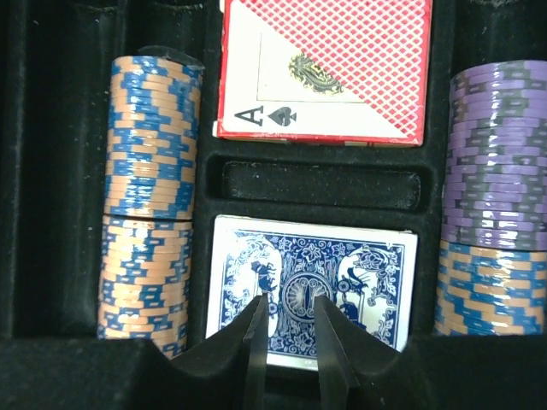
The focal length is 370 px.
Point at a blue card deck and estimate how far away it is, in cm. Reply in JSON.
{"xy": [291, 260], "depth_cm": 16.5}
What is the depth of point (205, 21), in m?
0.186
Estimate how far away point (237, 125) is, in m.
0.166
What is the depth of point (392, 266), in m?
0.158
